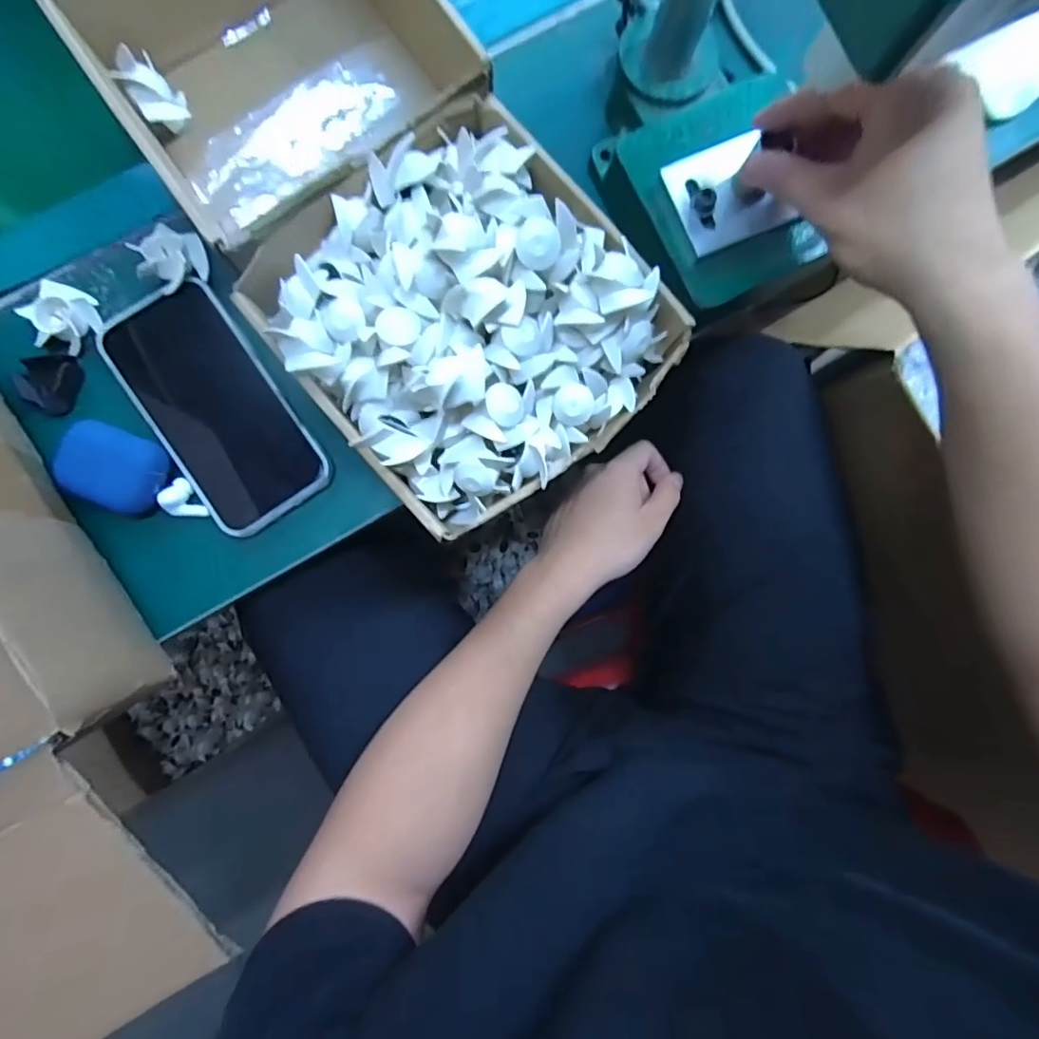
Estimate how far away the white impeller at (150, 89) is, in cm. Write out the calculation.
Edge pixels: (115, 51), (185, 128)
Actual size ≈ 7.1 cm
Size in pixels = sqrt((185 - 115)^2 + (128 - 51)^2) = 104 px
Focal length ≈ 540 px
Depth = focal length * actual size / size in pixels = 540 * 7.1 / 104 = 36.9 cm
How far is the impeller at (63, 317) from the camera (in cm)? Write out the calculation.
Edge pixels: (41, 279), (100, 332)
Actual size ≈ 5.3 cm
Size in pixels = sqrt((100 - 41)^2 + (332 - 279)^2) = 79 px
Depth = focal length * actual size / size in pixels = 540 * 5.3 / 79 = 36.2 cm
